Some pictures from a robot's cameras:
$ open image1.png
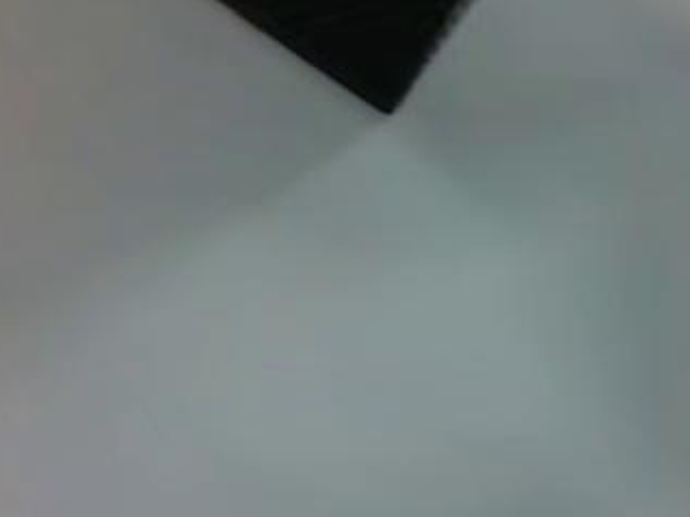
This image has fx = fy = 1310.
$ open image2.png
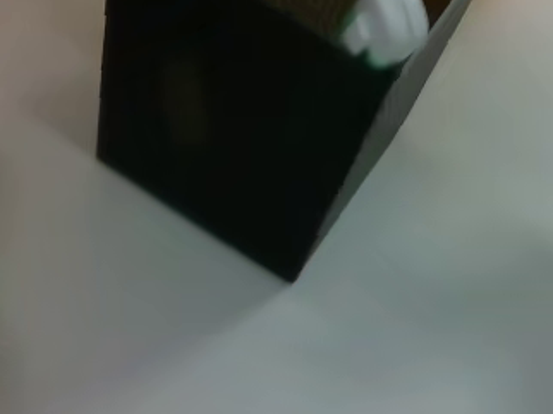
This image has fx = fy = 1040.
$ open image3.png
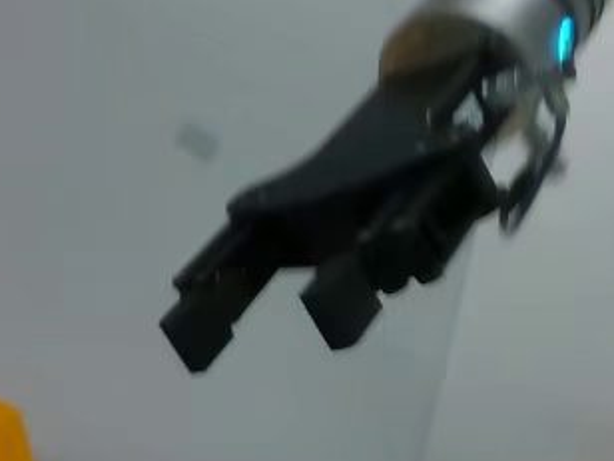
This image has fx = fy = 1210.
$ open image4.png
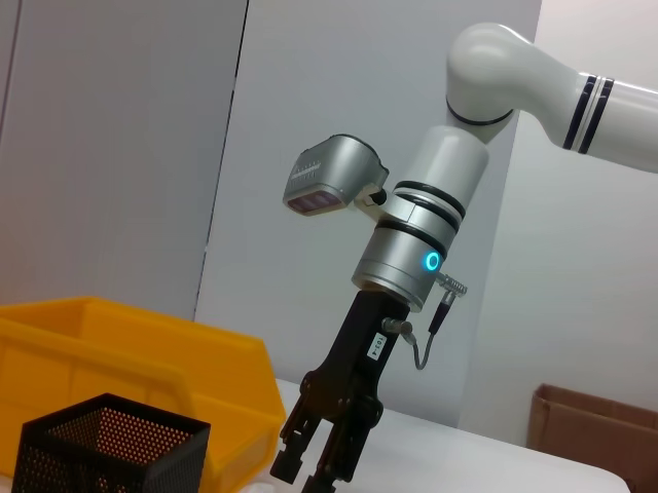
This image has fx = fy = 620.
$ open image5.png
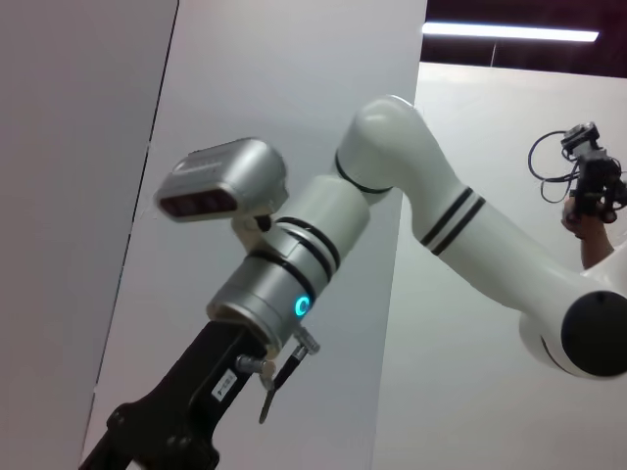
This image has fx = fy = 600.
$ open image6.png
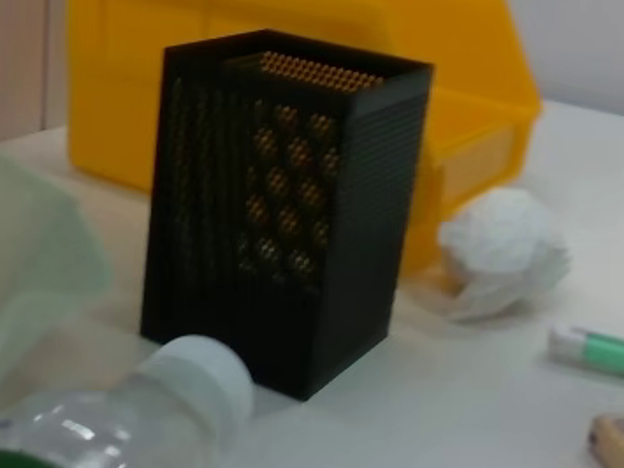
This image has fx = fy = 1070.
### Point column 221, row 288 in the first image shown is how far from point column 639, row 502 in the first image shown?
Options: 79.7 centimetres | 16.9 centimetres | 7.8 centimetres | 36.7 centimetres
7.8 centimetres

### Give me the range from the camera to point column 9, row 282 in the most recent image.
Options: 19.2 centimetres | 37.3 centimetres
37.3 centimetres

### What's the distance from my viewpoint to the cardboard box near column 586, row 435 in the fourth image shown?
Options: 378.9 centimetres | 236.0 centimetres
236.0 centimetres

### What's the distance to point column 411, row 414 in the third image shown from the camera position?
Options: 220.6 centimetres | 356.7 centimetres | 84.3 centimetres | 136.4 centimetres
84.3 centimetres

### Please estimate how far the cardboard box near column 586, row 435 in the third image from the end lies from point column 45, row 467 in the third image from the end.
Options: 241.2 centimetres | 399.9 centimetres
241.2 centimetres

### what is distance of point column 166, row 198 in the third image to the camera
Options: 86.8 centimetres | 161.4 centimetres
86.8 centimetres

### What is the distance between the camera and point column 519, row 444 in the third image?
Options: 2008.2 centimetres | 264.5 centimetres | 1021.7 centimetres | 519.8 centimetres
264.5 centimetres

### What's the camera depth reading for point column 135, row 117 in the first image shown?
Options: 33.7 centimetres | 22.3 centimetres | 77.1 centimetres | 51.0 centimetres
22.3 centimetres

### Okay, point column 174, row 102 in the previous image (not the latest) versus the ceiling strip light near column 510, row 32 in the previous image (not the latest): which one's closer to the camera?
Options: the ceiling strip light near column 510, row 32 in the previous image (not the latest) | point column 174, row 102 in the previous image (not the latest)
point column 174, row 102 in the previous image (not the latest)

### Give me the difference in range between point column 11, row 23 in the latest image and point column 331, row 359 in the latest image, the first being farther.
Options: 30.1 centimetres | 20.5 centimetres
20.5 centimetres

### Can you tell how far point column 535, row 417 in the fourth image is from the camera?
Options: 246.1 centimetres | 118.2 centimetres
246.1 centimetres

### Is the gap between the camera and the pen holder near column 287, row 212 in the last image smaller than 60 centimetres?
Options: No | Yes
Yes

